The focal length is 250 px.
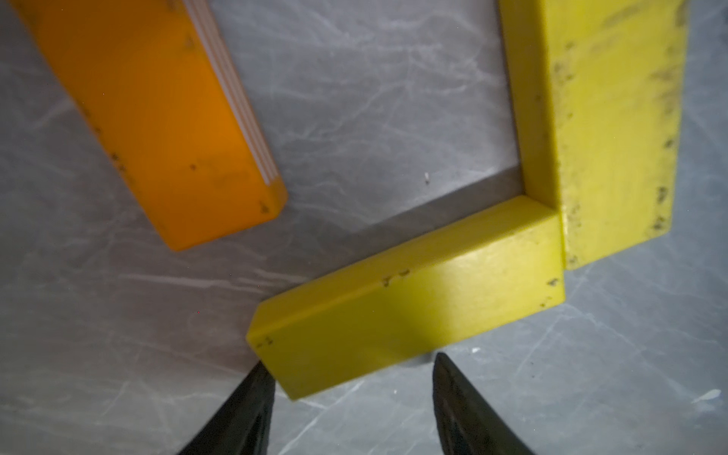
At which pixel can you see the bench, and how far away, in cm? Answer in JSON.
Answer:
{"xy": [393, 118], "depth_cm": 6.7}

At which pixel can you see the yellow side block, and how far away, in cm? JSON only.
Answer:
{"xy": [607, 129], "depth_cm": 5.7}

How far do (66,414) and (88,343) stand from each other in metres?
0.039

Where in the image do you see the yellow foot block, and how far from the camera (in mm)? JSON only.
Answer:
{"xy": [406, 304], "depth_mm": 72}

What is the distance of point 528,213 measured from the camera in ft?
0.225

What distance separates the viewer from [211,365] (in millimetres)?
94

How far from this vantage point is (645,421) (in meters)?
0.126

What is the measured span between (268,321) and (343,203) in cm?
3.9

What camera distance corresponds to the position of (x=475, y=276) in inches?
2.75

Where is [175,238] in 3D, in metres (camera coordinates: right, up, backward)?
(-0.043, -0.003, -0.060)

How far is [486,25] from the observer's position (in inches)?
2.39

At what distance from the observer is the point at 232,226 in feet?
0.197

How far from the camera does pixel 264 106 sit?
64 mm

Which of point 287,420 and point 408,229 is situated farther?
point 287,420

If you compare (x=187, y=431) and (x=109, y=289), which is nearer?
(x=109, y=289)

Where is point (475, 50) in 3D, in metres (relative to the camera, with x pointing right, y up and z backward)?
(0.029, 0.040, -0.062)

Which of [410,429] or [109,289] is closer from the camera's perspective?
[109,289]

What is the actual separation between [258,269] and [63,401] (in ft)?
0.310

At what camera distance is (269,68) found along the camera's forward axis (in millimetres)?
61

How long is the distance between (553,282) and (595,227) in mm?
17
